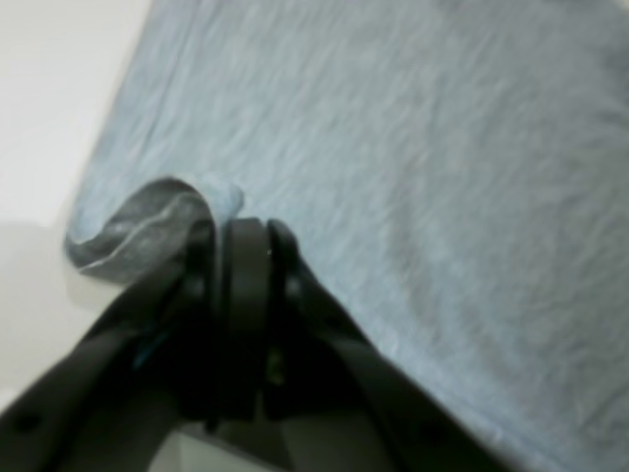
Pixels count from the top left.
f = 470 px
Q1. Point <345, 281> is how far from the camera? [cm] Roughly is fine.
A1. 22 cm, roughly.

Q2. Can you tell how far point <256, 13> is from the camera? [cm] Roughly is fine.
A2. Its depth is about 22 cm.

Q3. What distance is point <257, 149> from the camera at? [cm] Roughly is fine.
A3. It's 21 cm away.

